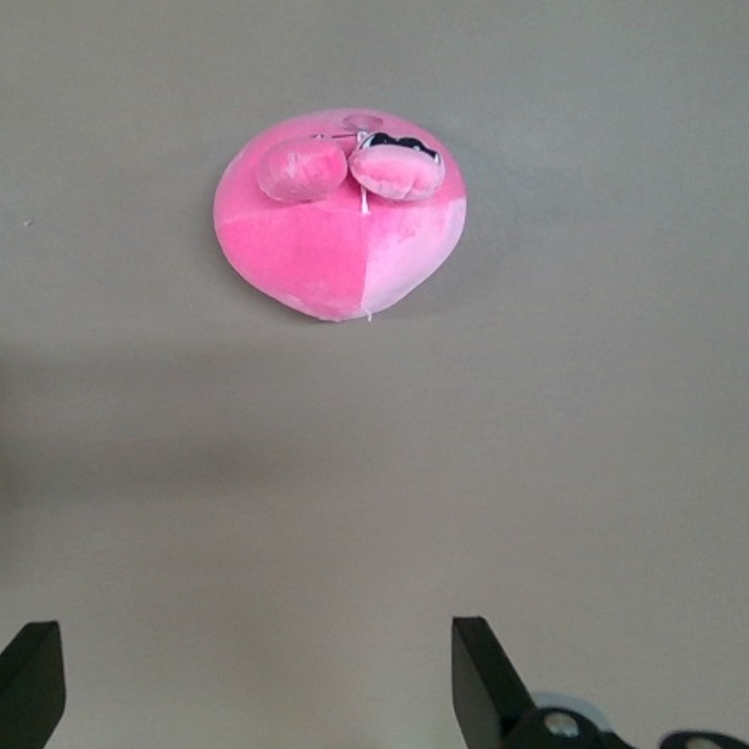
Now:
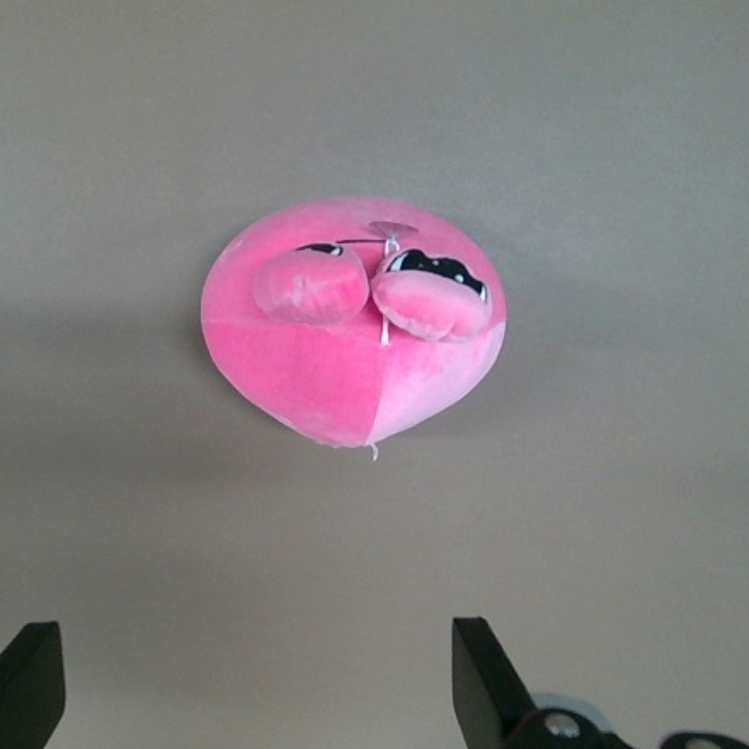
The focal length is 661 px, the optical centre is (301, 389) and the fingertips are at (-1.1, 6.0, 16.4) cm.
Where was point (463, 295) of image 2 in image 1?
[420, 158]
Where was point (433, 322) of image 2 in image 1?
[398, 180]
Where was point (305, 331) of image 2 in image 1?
[301, 211]
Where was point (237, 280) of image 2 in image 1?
[242, 181]
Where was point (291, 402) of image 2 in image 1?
[296, 277]
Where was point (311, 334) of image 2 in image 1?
[306, 213]
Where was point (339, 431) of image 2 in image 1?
[337, 297]
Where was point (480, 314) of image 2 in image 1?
[435, 171]
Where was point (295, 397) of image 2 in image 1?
[299, 272]
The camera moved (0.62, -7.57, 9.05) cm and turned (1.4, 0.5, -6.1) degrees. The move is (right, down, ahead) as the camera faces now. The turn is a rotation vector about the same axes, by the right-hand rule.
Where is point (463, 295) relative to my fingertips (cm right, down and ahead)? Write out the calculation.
In image 1: (420, 158)
Lens distortion: small
Without the rotation = (420, 158) rotated by (-1.4, -0.5, 6.1) degrees = (436, 190)
Parallax in y = 190 - 295 = -105 px
Pixels from centre = 190 - 389 = -199 px
Depth = (focal length · move down - pixels from centre · move ahead) / parallax = (661 · (-7.57) - (-199) · 9.05) / (-105) = (-5003.77 - (-1800.95)) / (-105) = -3202.82 / (-105) = 30.5 cm
Right of the camera = (x - centre x) · depth / focal length = (463 - 301) · 30.5 / 661 = 7.5 cm
Down from the camera = (y - centre y) · depth / focal length = (295 - 389) · 30.5 / 661 = -4.3 cm
From the fingertips = (right, down, depth) - fingertips = (7.5, -4.3, 30.5) - (-1.1, 6.0, 16.4) = (8.6, -10.3, 14.1) cm
If I closed now, would that point be between the fingertips? no
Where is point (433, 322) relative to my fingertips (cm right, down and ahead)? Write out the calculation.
In image 1: (398, 180)
Lens distortion: small
Without the rotation = (398, 180) rotated by (-1.4, -0.5, 6.1) degrees = (412, 209)
Parallax in y = 209 - 322 = -113 px
Pixels from centre = 209 - 389 = -180 px
Depth = (focal length · move down - pixels from centre · move ahead) / parallax = (661 · (-7.57) - (-180) · 9.05) / (-113) = (-5003.77 - (-1629)) / (-113) = -3374.77 / (-113) = 29.9 cm
Right of the camera = (x - centre x) · depth / focal length = (433 - 301) · 29.9 / 661 = 6.0 cm
Down from the camera = (y - centre y) · depth / focal length = (322 - 389) · 29.9 / 661 = -3.0 cm
From the fingertips = (right, down, depth) - fingertips = (6.0, -3.0, 29.9) - (-1.1, 6.0, 16.4) = (7.1, -9.0, 13.5) cm
If I closed now, would that point be between the fingertips? no
